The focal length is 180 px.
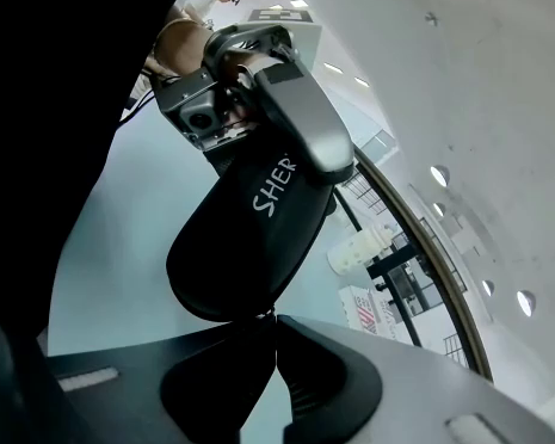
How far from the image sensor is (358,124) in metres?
5.206

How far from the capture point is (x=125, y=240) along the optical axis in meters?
0.195

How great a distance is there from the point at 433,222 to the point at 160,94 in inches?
282.80

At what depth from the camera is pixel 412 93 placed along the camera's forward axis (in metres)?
2.633

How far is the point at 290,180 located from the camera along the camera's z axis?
10.6 centimetres

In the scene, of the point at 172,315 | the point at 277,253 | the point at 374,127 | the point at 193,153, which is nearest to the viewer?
the point at 277,253

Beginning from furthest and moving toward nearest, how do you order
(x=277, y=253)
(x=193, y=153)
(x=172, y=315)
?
(x=193, y=153) > (x=172, y=315) > (x=277, y=253)

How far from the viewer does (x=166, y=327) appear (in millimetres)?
170

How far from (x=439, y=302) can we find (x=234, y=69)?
7737 mm

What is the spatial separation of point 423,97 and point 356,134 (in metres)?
2.797

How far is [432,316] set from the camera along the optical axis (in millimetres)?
4551

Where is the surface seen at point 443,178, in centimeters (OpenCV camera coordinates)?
(325.8, -86.9, 275.1)

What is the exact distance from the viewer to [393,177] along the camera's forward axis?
5163 mm

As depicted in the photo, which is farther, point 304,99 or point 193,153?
point 193,153

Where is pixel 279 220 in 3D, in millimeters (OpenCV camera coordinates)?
(1, -1, 101)

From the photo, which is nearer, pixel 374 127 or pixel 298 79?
pixel 298 79

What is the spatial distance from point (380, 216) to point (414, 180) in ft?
5.464

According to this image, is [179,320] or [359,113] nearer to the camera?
[179,320]

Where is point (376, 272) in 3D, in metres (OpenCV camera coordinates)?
(0.423, 0.216, 0.698)

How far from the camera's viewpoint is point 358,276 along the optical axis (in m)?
0.555

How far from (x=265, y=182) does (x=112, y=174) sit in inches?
11.51

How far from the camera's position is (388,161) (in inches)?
190.73

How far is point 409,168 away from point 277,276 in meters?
6.436
